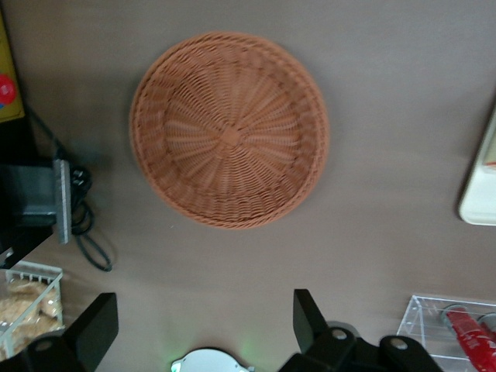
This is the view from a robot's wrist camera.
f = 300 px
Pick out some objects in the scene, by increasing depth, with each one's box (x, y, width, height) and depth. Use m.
round wicker basket: [130, 33, 199, 196], 0.480 m
red can: [441, 304, 55, 68], 0.508 m
white tray: [459, 109, 37, 117], 0.512 m
clear plastic tray: [397, 295, 99, 77], 0.627 m
white plastic basket: [0, 261, 63, 97], 0.639 m

